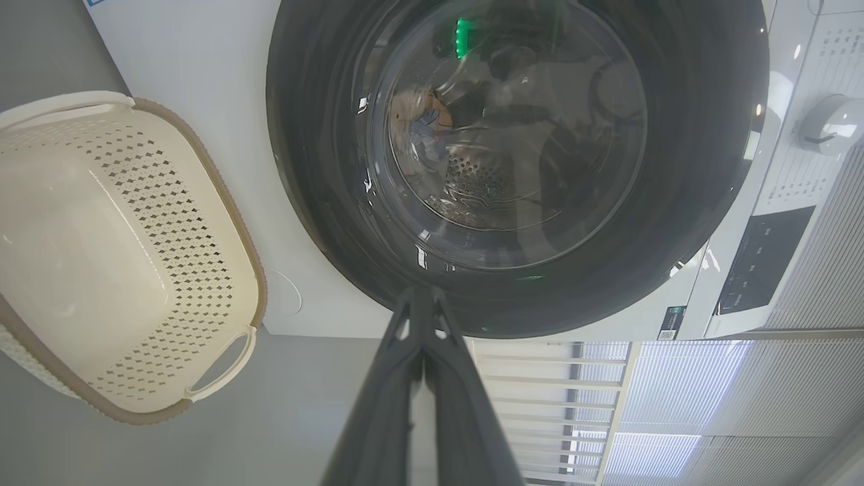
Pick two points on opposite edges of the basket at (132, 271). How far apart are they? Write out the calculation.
Actual span ≈ 29.2 cm
Edges: (132, 100), (132, 423)
Span in the image = 423 - 100 = 323 px
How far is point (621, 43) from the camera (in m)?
0.292
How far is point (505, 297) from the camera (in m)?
0.421
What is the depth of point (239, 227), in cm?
41.8
